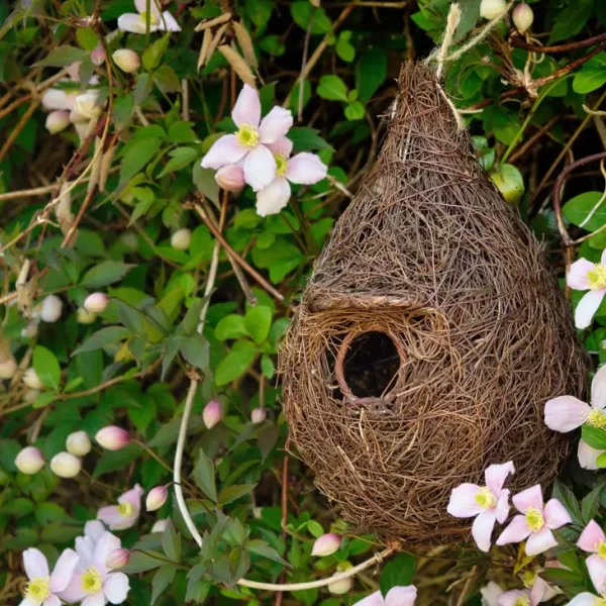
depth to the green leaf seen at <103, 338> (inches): 32.1
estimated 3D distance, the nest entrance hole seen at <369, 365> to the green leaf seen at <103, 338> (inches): 5.6
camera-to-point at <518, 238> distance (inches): 28.9
